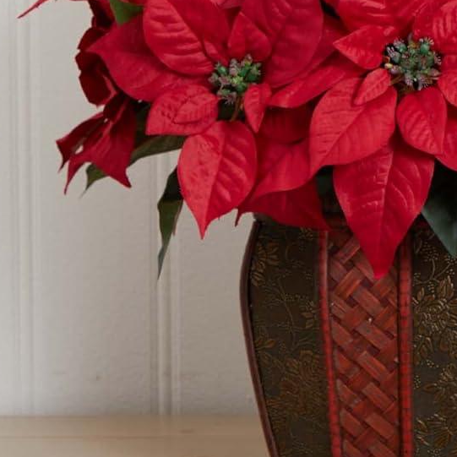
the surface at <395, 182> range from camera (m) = 1.33
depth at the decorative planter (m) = 1.41
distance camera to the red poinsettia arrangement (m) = 1.34
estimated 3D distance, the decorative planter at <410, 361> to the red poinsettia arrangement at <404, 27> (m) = 0.21
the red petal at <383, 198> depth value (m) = 1.33
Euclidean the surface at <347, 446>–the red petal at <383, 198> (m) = 0.19
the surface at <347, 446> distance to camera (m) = 1.43
